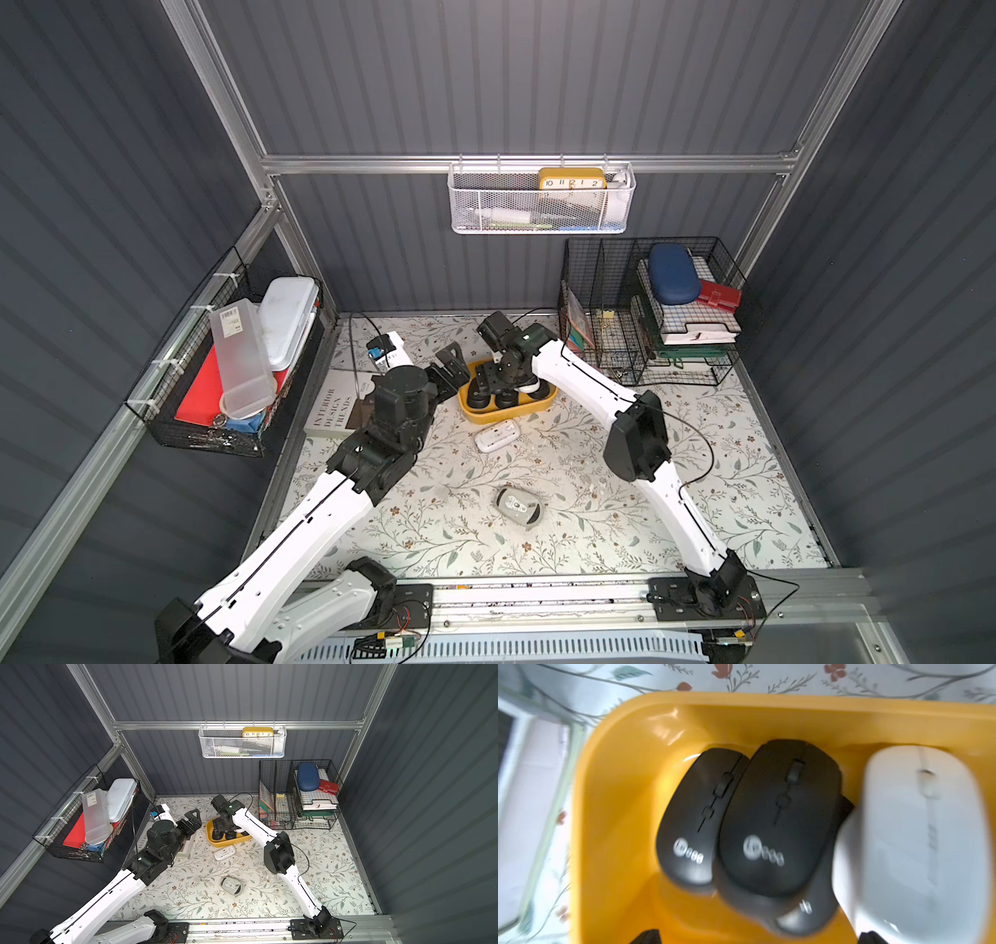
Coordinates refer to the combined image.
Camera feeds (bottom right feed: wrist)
What's the vertical misalignment between the gripper heading and the white mouse at <919, 841>, seen in the wrist cam? 1.0 inches up.
Question for the scene: gripper goes 0.74 inches ahead in its facing direction — is the white mouse at <919, 841> still beyond it? Write 1 for yes and 0 for no. 1
is the white mouse at <919, 841> on the gripper's right side
Write 1 for yes and 0 for no. 1
